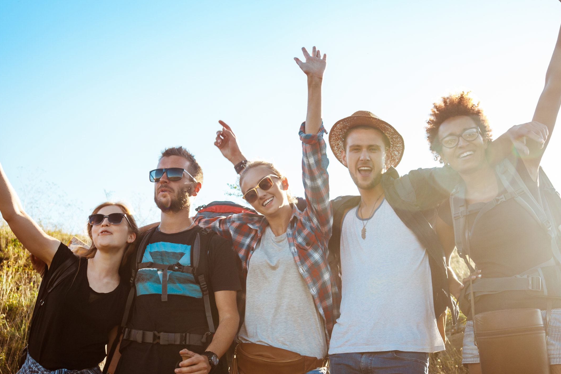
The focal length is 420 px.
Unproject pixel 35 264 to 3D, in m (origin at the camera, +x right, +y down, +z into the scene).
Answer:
(-2.08, 0.66, 3.60)

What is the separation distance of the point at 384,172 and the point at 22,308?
239 inches

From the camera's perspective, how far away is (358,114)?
11.7 ft

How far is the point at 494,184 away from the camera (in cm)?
296

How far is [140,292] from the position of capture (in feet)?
10.9

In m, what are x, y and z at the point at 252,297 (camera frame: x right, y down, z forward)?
(-0.22, 0.87, 3.32)

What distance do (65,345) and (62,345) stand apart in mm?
22

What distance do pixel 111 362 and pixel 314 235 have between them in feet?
6.30

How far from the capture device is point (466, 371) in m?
4.68

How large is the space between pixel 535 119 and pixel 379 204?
1.25 m

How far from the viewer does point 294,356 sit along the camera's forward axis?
3012 mm

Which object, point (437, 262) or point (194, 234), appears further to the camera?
point (194, 234)

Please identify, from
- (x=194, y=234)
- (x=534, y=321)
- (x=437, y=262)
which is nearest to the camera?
(x=534, y=321)

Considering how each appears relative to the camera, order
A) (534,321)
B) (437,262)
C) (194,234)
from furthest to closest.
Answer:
(194,234) > (437,262) > (534,321)

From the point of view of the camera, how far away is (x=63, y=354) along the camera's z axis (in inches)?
128

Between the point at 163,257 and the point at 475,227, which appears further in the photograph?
the point at 163,257

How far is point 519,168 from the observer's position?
2792mm

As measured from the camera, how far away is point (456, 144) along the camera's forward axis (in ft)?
10.1

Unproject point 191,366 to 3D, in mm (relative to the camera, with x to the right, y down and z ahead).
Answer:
(-603, 1223, 2860)

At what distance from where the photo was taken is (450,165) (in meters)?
3.20

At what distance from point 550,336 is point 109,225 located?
3316 mm

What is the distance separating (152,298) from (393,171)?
218cm
